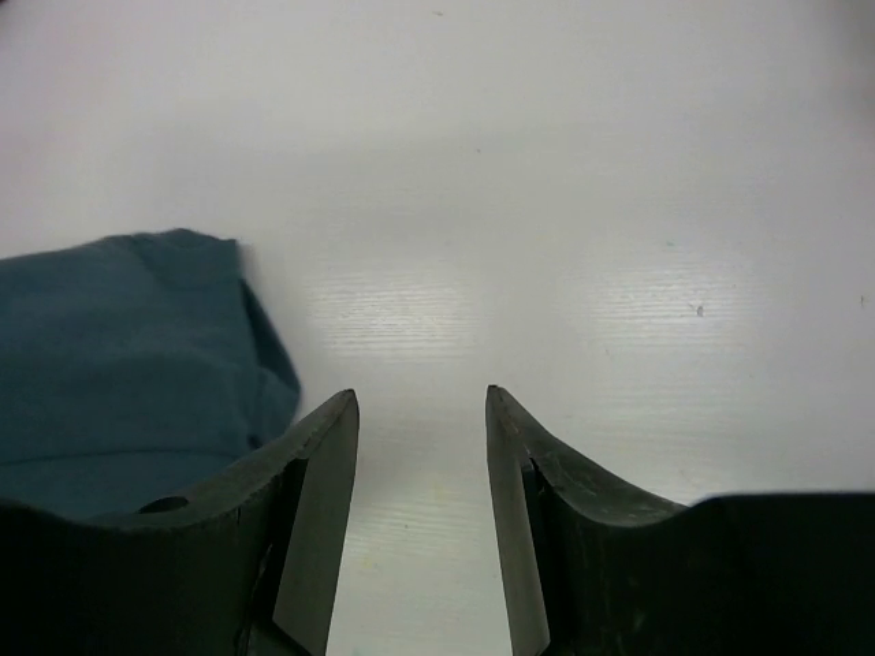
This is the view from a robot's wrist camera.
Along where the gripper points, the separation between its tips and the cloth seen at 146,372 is 5 in.
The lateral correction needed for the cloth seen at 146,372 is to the left.
